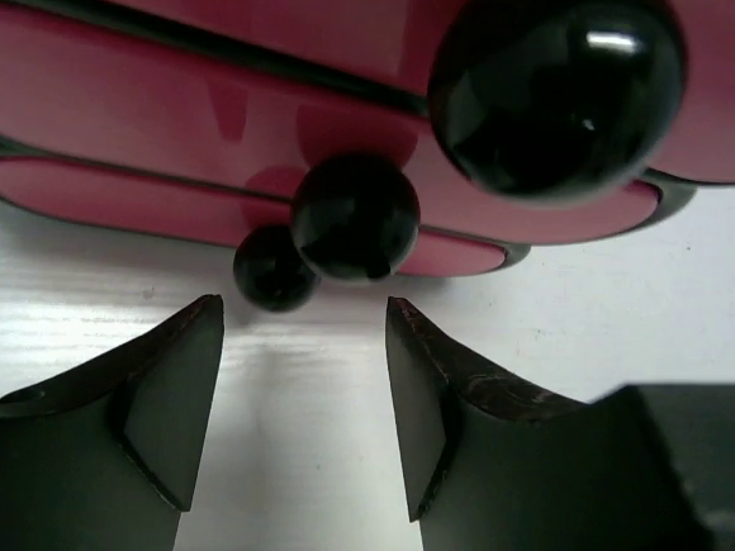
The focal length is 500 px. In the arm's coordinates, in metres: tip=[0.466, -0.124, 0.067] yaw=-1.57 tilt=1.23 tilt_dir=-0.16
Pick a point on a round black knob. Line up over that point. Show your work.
Round black knob: pixel (555, 88)
Where the gripper would land: (302, 307)
Gap right in the image: about -0.009 m (measured parallel to the ground, though from here the point appears right of the landing spot)
Gap up in the image: about 0.007 m
Image right, in the arm's axes = (cos(yaw), sin(yaw)) = (cos(-1.57), sin(-1.57)) = (0.001, -1.000)
Image up, in the arm's axes = (-sin(yaw), cos(yaw)) = (1.000, 0.001)
Move = gap right * image right + gap up * image up = -0.009 * (0.001, -1.000) + 0.007 * (1.000, 0.001) = (0.007, 0.009) m
Target = tip + move = (0.466, -0.124) + (0.007, 0.009) = (0.473, -0.115) m
Length of the move = sqrt(0.007^2 + 0.009^2) = 0.011 m
Lined up to begin with (within 0.02 m)? 0.011 < 0.02, so yes
